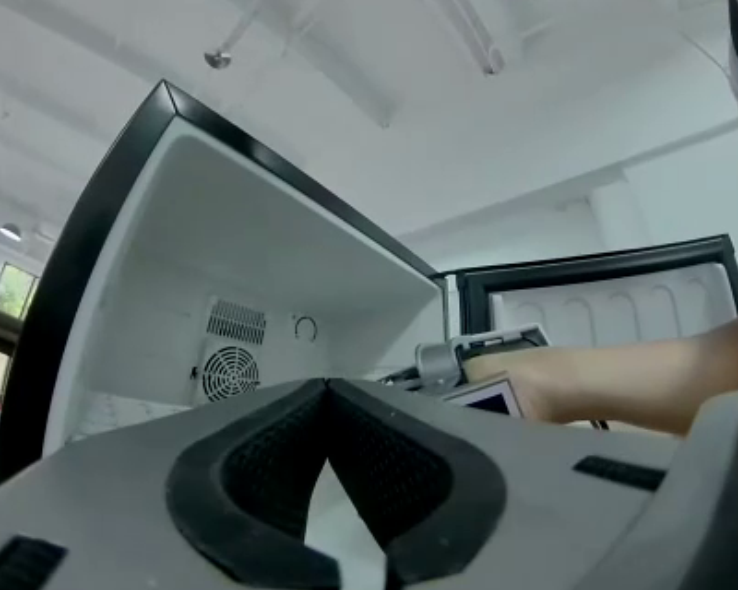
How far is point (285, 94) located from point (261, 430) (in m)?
2.992

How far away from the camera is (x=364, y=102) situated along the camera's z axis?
2.352 m

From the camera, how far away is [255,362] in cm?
39.1

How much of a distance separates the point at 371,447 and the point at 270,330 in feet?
1.198

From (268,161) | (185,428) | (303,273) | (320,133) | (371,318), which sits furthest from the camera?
(320,133)

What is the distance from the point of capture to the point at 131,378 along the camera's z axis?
0.255 metres

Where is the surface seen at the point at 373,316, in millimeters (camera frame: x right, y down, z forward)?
(8, 36, 472)

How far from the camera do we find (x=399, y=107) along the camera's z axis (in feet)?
7.947

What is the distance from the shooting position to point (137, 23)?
116.0cm

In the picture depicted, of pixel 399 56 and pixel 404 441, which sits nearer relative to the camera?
pixel 404 441

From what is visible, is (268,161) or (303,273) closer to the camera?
(268,161)

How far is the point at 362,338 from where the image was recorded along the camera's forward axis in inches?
18.69

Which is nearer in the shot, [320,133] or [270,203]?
[270,203]

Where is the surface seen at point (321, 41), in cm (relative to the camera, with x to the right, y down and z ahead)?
(-33.0, -213.3, 174.8)

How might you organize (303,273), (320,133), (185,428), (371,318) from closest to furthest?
(185,428) → (303,273) → (371,318) → (320,133)

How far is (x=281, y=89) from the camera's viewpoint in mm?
2128

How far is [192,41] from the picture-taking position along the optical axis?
4.863ft

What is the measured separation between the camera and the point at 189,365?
0.313 metres

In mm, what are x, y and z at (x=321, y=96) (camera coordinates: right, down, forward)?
(-412, -1925, 2258)

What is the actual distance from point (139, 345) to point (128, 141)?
0.823 feet

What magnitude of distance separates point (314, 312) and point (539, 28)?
2915 mm

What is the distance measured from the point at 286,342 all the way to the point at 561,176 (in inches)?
92.50

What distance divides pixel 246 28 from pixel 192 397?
273.8 centimetres
